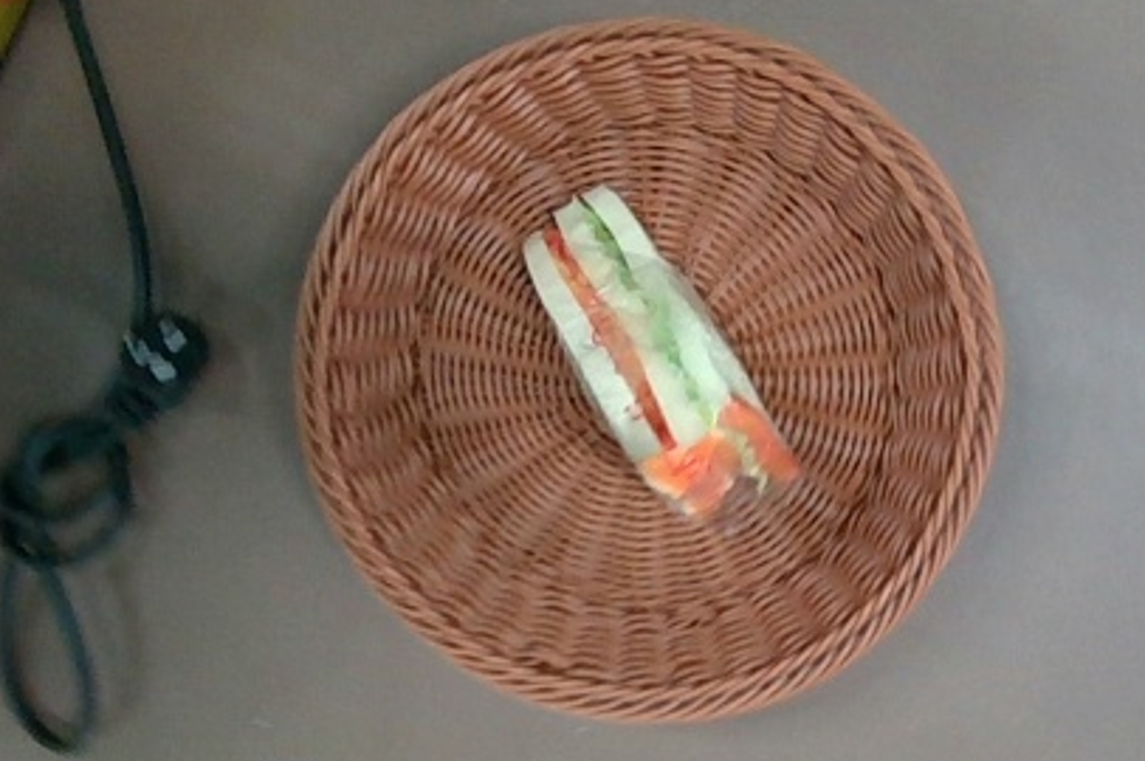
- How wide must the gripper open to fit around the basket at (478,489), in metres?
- Roughly 0.291 metres.
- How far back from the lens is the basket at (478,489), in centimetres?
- Roughly 50.3 centimetres.
